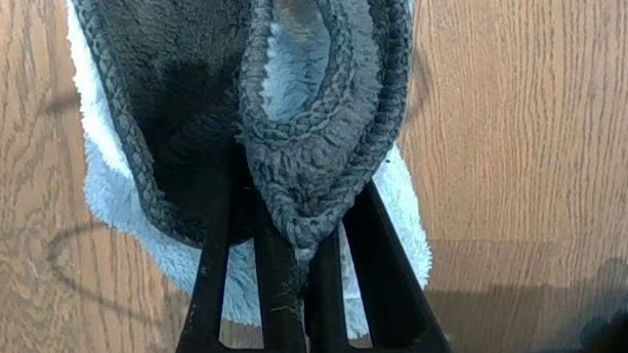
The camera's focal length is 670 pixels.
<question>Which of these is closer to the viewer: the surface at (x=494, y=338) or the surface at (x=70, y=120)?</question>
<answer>surface at (x=70, y=120)</answer>
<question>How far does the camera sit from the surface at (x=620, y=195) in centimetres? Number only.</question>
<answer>53</answer>
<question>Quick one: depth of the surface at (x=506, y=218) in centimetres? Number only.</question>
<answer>53</answer>
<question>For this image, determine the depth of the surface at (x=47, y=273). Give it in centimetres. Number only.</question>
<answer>52</answer>
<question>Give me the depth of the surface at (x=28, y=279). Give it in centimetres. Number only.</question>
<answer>52</answer>
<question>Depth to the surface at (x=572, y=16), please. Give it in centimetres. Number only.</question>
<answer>47</answer>
